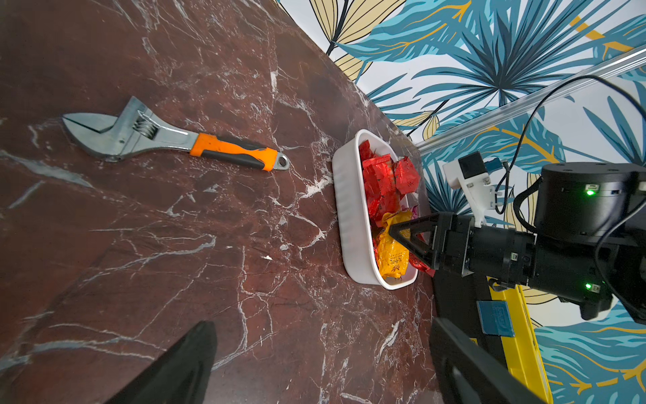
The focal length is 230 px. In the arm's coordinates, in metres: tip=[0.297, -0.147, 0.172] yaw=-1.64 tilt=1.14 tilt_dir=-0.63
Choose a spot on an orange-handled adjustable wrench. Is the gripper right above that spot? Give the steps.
Orange-handled adjustable wrench: at (167, 140)
Going straight down, the gripper lands at: (181, 318)
Gap right in the picture ~ -0.047 m
Gap up in the picture ~ 0.138 m
Picture right, in the arm's axes = (cos(yaw), sin(yaw)) = (cos(-1.64), sin(-1.64)) = (-0.069, -0.998)
Picture up, in the arm's axes = (-sin(yaw), cos(yaw)) = (0.998, -0.069)
Move = gap right * picture right + gap up * picture up = -0.047 * (-0.069, -0.998) + 0.138 * (0.998, -0.069) = (0.141, 0.037) m
Target = tip + move = (0.297, -0.147) + (0.141, 0.037) = (0.438, -0.110) m
Length of the move = sqrt(0.141**2 + 0.037**2) = 0.146 m
Lined up (within 0.02 m)? 0.146 >= 0.02, so no
